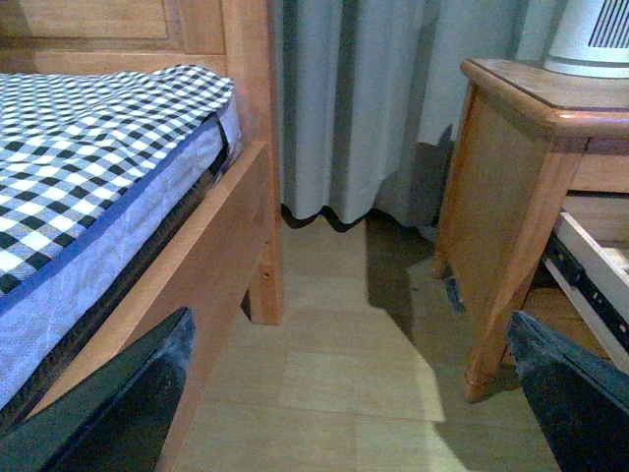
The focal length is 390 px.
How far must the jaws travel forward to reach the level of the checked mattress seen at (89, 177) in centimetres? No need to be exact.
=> Approx. 17 cm.
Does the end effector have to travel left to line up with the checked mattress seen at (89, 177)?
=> Yes.
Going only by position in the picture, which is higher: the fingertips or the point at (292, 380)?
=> The fingertips.
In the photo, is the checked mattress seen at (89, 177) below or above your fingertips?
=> Above.
